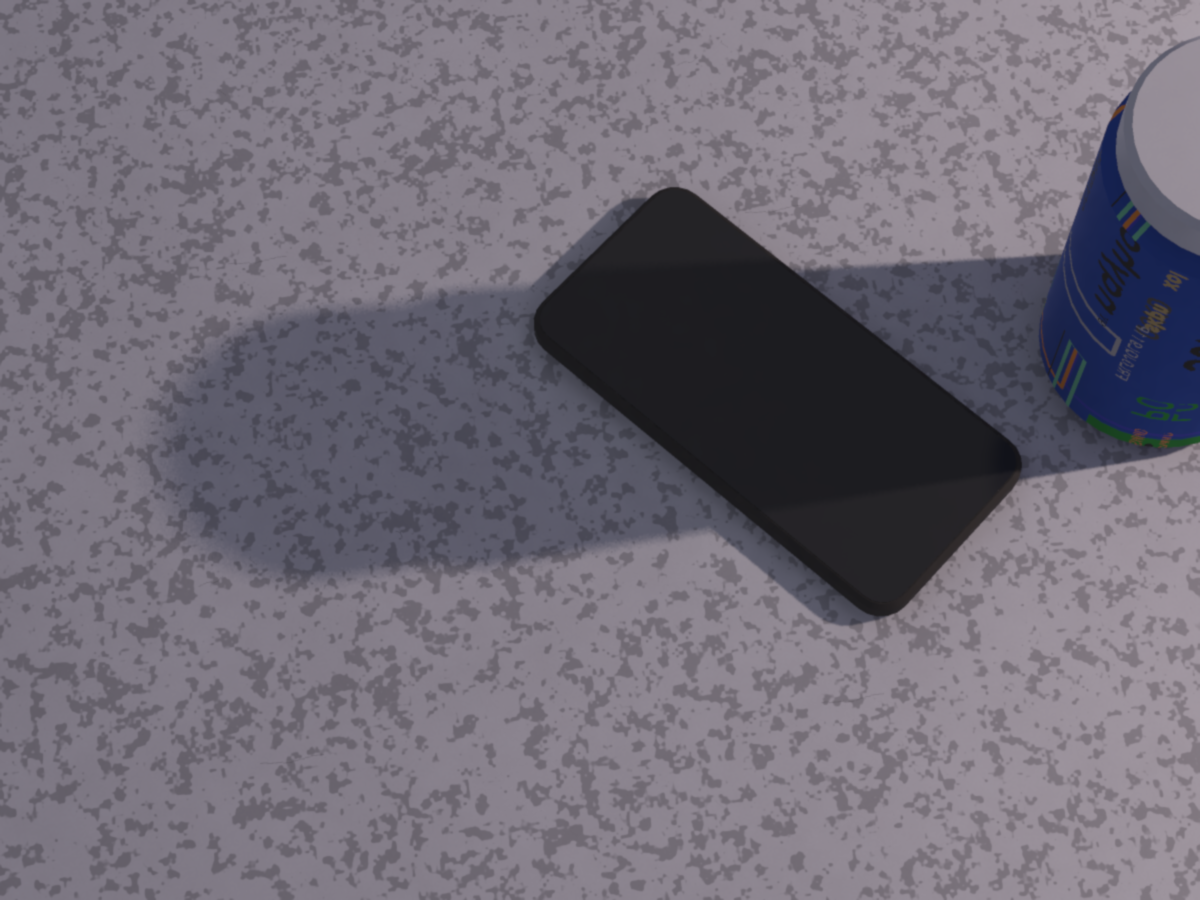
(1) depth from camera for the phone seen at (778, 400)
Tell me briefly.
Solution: About 0.789 m from the camera.
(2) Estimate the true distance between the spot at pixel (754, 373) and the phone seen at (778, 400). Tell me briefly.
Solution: They're about 0.012 m apart.
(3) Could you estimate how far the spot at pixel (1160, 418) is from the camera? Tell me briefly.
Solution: The camera is 0.768 m from the spot at pixel (1160, 418).
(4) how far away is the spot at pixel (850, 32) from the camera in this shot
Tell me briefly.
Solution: About 0.853 m from the camera.
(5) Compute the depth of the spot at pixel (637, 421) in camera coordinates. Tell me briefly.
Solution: The depth is 0.790 m.
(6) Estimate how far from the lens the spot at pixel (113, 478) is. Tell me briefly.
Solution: The camera is 0.787 m from the spot at pixel (113, 478).
